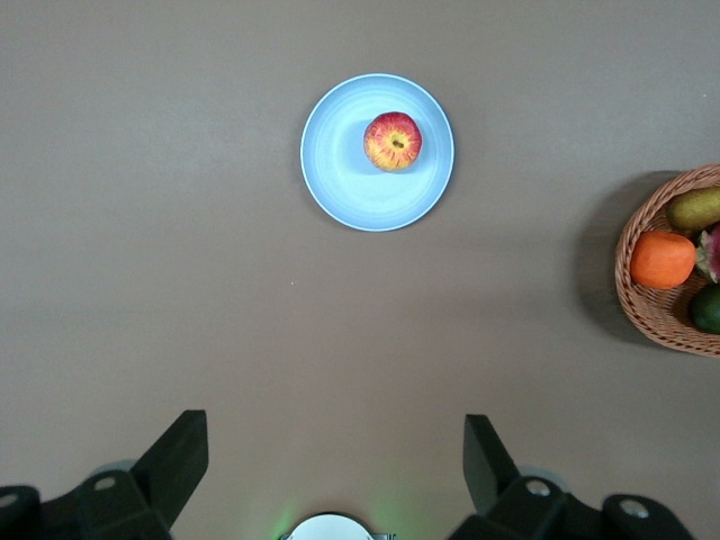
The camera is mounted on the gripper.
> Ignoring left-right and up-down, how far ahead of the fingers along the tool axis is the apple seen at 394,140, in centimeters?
37.9
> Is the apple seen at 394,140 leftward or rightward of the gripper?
right
